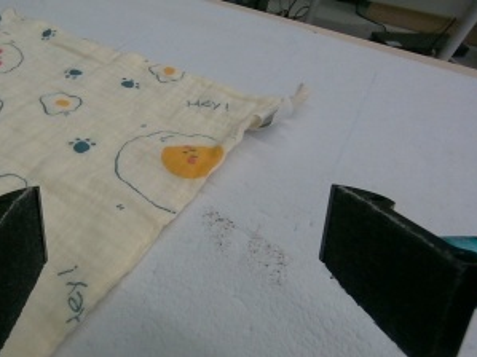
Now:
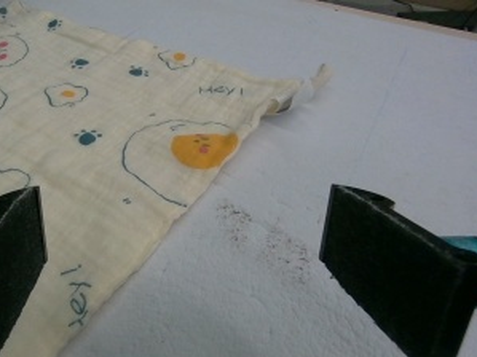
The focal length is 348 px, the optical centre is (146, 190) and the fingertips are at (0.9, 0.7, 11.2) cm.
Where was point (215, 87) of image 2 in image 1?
[202, 101]
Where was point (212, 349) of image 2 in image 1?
[198, 344]
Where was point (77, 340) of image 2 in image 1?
[74, 335]
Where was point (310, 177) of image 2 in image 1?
[288, 188]
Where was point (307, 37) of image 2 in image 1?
[287, 57]
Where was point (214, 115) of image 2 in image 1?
[201, 128]
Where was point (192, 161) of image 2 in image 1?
[180, 171]
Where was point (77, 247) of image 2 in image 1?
[73, 249]
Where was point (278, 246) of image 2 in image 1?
[258, 251]
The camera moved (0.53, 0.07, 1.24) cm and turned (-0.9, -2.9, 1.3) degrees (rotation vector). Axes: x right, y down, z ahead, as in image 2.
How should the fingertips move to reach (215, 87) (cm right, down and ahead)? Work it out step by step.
In image 1: (202, 101)
Lens distortion: small
With the camera's turn undone = (202, 101) rotated by (0.9, 2.9, -1.3) degrees = (218, 93)
Shift in y = 93 − 87 = 6 px, too small to triangulate
Depth by eye ≈ 24.7 cm
Right of the camera = (x − centre x) × depth / focal length = (215 − 146) × 24.7 / 348 = 4.9 cm
Down from the camera = (y − centre y) × depth / focal length = (87 − 190) × 24.7 / 348 = -7.3 cm
From the fingertips = (right, down, depth) − fingertips = (4.9, -7.3, 24.7) − (0.9, 0.7, 11.2) = (4.0, -8.0, 13.5) cm
Would closing now pinch that exact spot? no
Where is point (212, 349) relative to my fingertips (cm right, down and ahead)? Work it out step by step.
In image 1: (198, 344)
Lens distortion: small
With the camera's turn undone = (198, 344) rotated by (0.9, 2.9, -1.3) degrees = (219, 337)
Shift in y = 337 − 349 = -12 px
Pixels from centre = 337 − 190 = 147 px
Depth = (focal length × move down − pixels from centre × move ahead) / shift = (348 × 0.07 − 147 × 1.24) / (-12) = (24.36 − 182.28) / (-12) = -157.92 / (-12) = 13.2 cm
Right of the camera = (x − centre x) × depth / focal length = (212 − 146) × 13.2 / 348 = 2.5 cm
Down from the camera = (y − centre y) × depth / focal length = (349 − 190) × 13.2 / 348 = 6.0 cm
From the fingertips = (right, down, depth) − fingertips = (2.5, 6.0, 13.2) − (0.9, 0.7, 11.2) = (1.6, 5.3, 2.0) cm
Would closing now pinch that exact spot? no
